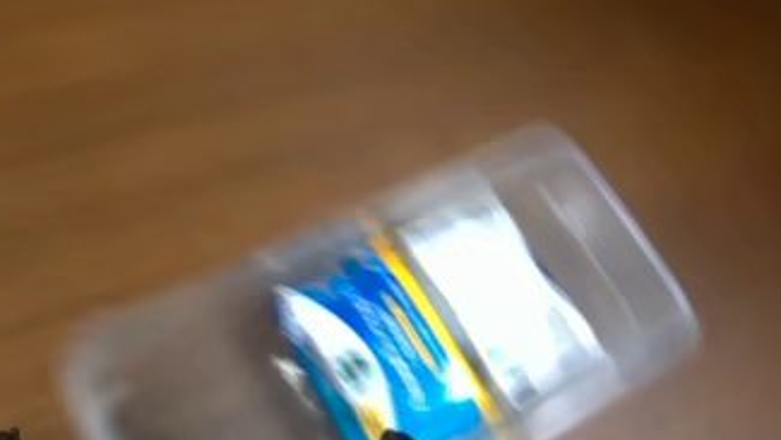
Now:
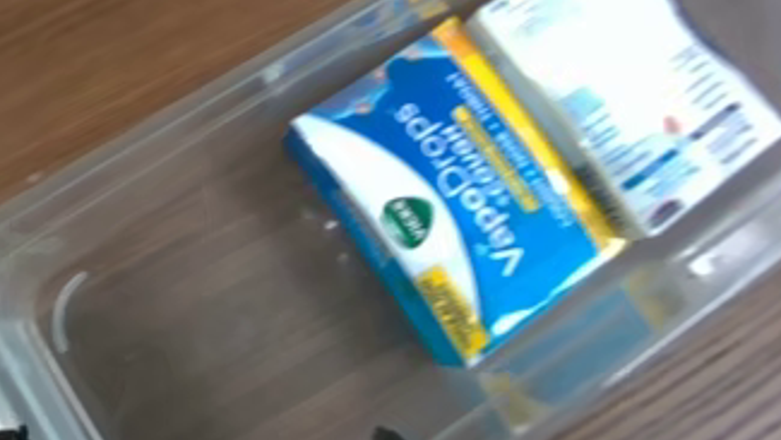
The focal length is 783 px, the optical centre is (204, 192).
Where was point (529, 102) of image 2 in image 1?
[436, 301]
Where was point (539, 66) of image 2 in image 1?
[441, 277]
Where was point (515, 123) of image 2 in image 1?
[426, 314]
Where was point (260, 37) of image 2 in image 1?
[261, 237]
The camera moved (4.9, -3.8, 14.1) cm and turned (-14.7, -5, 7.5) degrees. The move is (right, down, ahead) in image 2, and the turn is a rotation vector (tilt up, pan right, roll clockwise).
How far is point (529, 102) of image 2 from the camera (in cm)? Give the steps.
In image 1: (436, 301)
Lens distortion: small
Without the rotation = (436, 301) rotated by (14.7, 5, -7.5) degrees = (513, 63)
Shift in y = 63 - 102 = -39 px
Pixels from centre = 63 - 192 = -129 px
Depth = (focal length * move down - pixels from centre * move ahead) / shift = (783 * (-3.8) - (-129) * 14.1) / (-39) = (-2975.4 - (-1818.9)) / (-39) = -1156.5 / (-39) = 29.7 cm
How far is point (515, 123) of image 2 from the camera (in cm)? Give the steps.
In image 1: (426, 314)
Lens distortion: small
Without the rotation = (426, 314) rotated by (14.7, 5, -7.5) degrees = (503, 77)
Shift in y = 77 - 123 = -46 px
Pixels from centre = 77 - 192 = -115 px
Depth = (focal length * move down - pixels from centre * move ahead) / shift = (783 * (-3.8) - (-115) * 14.1) / (-46) = (-2975.4 - (-1621.5)) / (-46) = -1353.9 / (-46) = 29.4 cm
